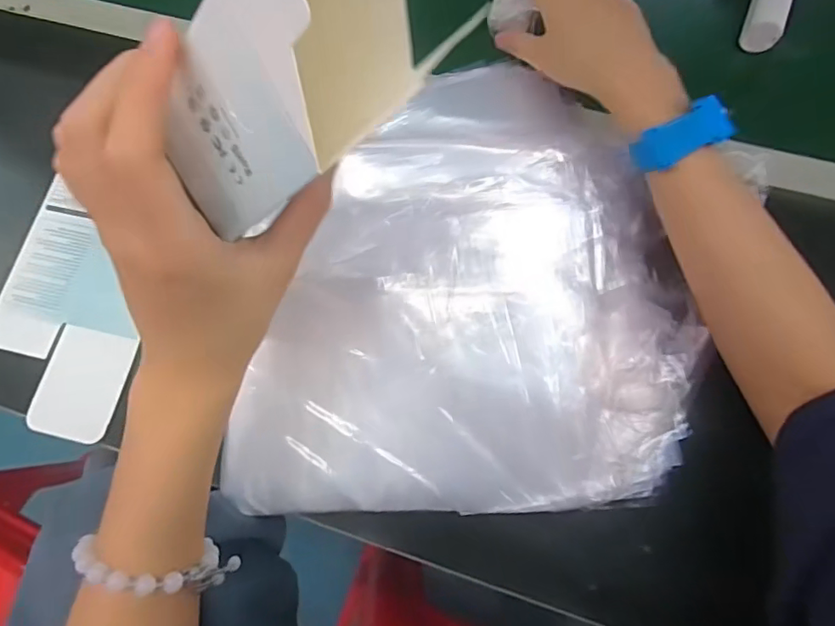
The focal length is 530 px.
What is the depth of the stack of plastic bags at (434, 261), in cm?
36.0
